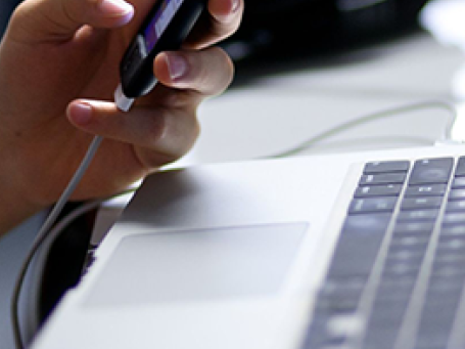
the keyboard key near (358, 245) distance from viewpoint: 575 millimetres.
